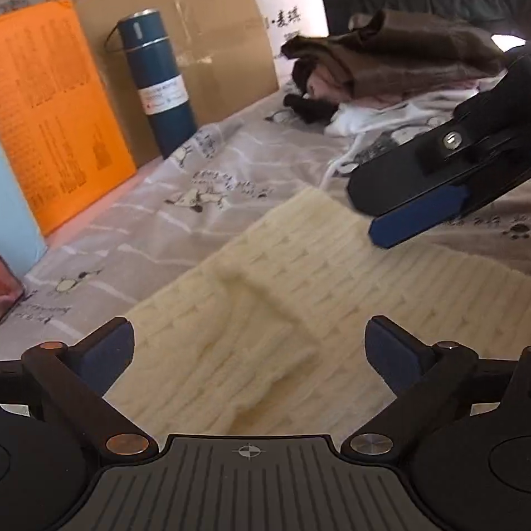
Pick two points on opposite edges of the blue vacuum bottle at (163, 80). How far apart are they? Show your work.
Real size: about 6.4 cm
Endpoints: (137, 90), (181, 75)
Size in the image = sqrt((181 - 137)^2 + (90 - 75)^2) = 46 px
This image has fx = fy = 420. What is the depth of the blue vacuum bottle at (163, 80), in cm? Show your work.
Depth = focal length * real size / size in the image = 420 * 6.4 / 46 = 58.4 cm
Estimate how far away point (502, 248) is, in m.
0.219
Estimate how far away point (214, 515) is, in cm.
4.5
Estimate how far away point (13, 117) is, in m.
0.438
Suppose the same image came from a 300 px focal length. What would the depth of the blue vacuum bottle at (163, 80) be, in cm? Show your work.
Depth = focal length * real size / size in the image = 300 * 6.4 / 46 = 41.7 cm
